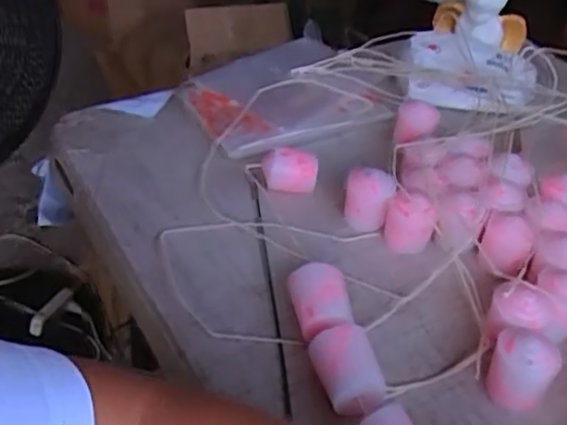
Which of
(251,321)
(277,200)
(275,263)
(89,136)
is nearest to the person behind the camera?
(251,321)

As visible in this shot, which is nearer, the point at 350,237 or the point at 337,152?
the point at 350,237

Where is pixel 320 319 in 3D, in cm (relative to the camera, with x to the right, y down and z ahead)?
(2.3, 6.7, 42.8)

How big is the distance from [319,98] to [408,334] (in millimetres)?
278

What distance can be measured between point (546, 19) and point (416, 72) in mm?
578

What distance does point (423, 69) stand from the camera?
0.677m

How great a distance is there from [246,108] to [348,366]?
0.970 ft

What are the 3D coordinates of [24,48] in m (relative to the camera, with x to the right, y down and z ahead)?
(-0.333, -0.211, 0.862)

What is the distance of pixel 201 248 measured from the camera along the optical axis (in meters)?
0.508

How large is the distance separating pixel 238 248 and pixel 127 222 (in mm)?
96

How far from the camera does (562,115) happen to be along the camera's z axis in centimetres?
59.8

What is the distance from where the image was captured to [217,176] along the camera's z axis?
574 mm

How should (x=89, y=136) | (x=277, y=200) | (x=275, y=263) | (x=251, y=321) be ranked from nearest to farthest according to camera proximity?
(x=251, y=321) < (x=275, y=263) < (x=277, y=200) < (x=89, y=136)

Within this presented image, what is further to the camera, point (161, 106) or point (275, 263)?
point (161, 106)

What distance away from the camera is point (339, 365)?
396mm

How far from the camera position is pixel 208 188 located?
55.6cm

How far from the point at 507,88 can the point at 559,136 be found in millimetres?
108

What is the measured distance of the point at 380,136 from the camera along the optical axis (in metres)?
0.649

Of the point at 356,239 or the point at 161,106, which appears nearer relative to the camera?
the point at 356,239

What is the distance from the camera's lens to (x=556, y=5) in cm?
112.3

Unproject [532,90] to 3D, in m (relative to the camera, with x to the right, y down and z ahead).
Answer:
(0.254, -0.125, 0.679)

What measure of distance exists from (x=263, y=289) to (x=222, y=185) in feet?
0.394

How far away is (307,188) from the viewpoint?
55.7 cm
